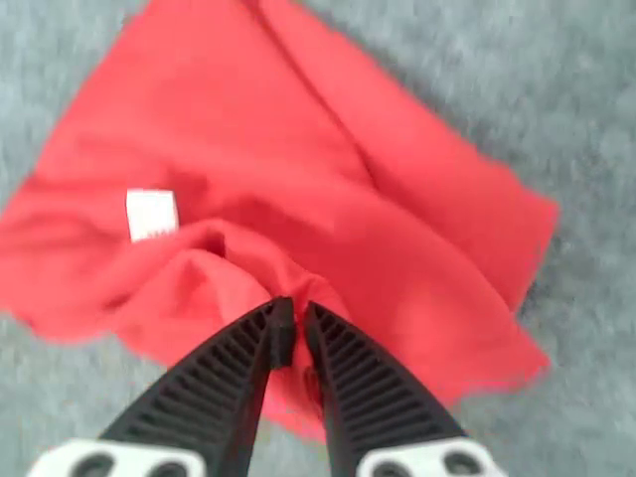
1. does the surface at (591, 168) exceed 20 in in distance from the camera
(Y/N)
N
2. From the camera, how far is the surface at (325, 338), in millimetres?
116 mm
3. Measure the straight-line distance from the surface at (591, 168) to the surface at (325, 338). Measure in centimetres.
13.0 cm
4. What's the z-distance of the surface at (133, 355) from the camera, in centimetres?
19.4 cm
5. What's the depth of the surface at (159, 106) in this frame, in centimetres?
14.7 cm
